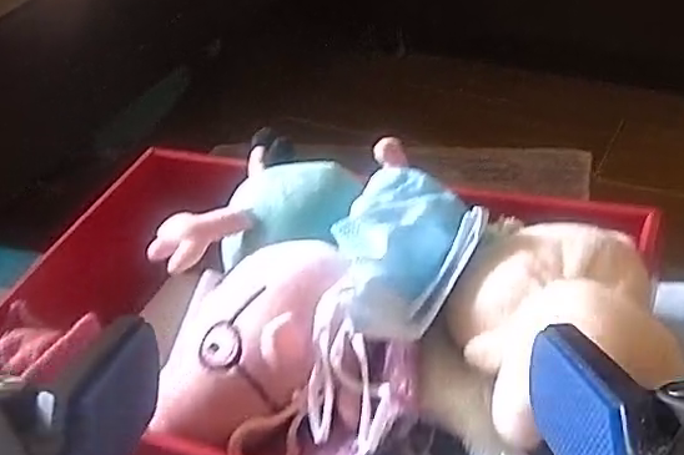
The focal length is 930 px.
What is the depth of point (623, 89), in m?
1.122
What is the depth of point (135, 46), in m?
0.902
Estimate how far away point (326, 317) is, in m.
0.339
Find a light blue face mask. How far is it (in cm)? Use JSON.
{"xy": [407, 239], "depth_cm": 36.2}
